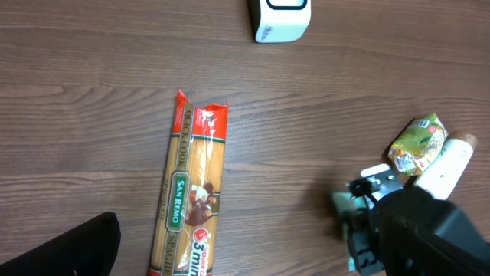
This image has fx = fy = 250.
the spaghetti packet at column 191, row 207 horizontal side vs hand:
left
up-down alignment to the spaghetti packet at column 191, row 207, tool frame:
15.9 centimetres down
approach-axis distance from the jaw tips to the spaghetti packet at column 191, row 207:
18.9 centimetres
